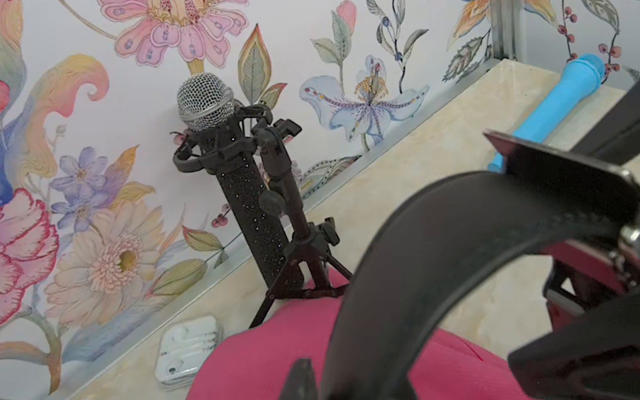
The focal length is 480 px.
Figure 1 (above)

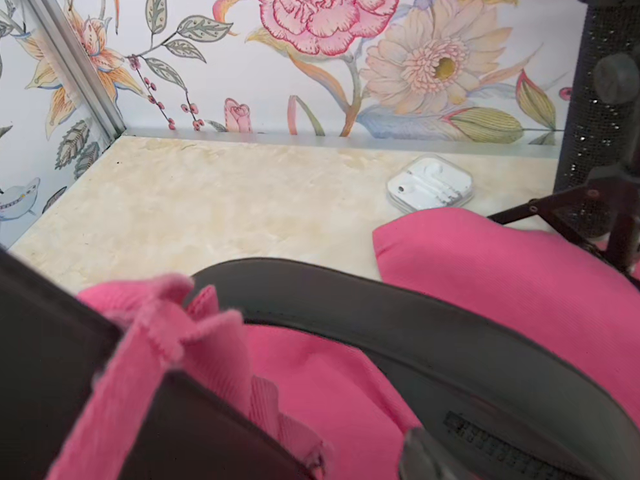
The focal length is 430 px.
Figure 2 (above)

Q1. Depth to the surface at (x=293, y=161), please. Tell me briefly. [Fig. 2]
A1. From where the picture was taken, the surface at (x=293, y=161) is about 19.8 in away.

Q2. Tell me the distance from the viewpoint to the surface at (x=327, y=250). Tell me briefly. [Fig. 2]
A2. From where the picture was taken, the surface at (x=327, y=250) is about 15.8 in away.

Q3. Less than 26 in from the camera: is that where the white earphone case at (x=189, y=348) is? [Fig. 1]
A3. yes

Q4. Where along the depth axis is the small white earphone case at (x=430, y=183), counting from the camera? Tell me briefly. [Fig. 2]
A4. The small white earphone case at (x=430, y=183) lies at roughly 16.2 in from the camera.

